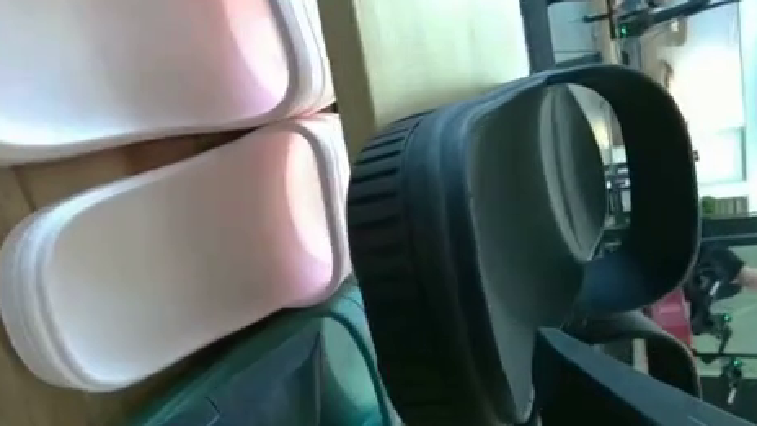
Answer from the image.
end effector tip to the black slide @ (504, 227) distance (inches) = 2.7
